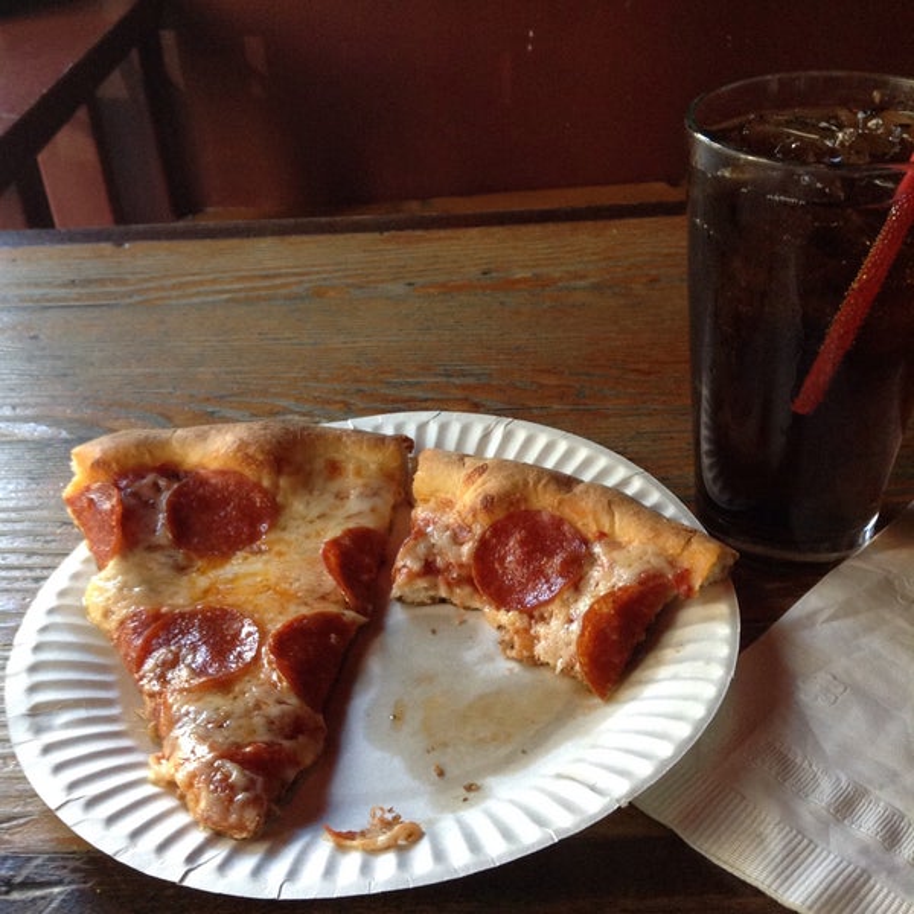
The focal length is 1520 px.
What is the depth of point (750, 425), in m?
0.506
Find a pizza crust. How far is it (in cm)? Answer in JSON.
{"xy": [238, 451], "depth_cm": 55.6}
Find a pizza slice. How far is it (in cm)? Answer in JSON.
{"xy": [235, 590], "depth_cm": 51.7}
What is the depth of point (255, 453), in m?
0.554
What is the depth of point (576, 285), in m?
0.709
